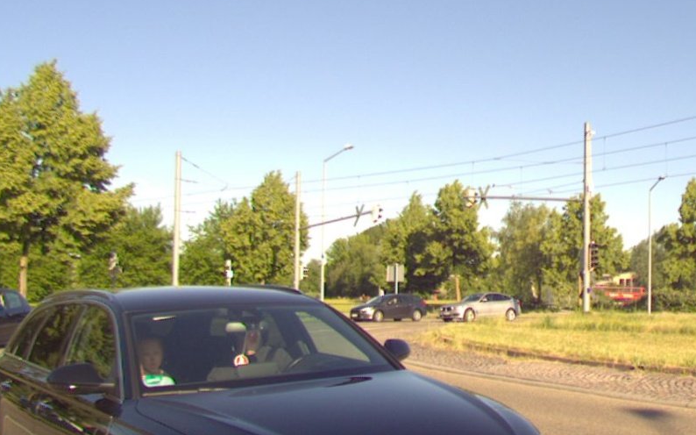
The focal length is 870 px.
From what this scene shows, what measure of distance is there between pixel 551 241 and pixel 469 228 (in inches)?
335

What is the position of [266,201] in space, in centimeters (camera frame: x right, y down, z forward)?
(-555, -105, 6426)

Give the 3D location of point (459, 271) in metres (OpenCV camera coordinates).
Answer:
(8.05, 3.77, 61.71)

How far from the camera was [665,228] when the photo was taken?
64640mm

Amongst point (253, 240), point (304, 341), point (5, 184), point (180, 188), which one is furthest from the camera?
point (253, 240)

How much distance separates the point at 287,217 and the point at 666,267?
94.7 feet

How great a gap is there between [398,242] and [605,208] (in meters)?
16.2

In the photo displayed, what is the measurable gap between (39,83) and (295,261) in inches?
687

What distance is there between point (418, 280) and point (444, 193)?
6.27 metres

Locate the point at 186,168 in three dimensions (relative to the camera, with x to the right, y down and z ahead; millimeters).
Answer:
(-8244, -2436, 48488)

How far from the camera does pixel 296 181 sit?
53897 millimetres

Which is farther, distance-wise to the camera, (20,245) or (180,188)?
(180,188)

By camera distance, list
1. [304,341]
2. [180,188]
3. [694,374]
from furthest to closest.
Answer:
1. [180,188]
2. [694,374]
3. [304,341]

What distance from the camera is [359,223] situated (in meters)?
49.3

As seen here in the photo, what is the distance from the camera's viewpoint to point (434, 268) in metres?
60.8

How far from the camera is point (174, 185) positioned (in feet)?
157

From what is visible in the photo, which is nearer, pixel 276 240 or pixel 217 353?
pixel 217 353

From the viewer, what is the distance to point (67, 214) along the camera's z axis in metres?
42.3

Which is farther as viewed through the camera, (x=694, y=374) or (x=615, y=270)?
(x=615, y=270)

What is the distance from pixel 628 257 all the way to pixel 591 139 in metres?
29.3

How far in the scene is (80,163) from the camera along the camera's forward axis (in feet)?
139

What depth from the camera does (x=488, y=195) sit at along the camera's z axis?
140 feet

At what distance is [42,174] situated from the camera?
43666 mm
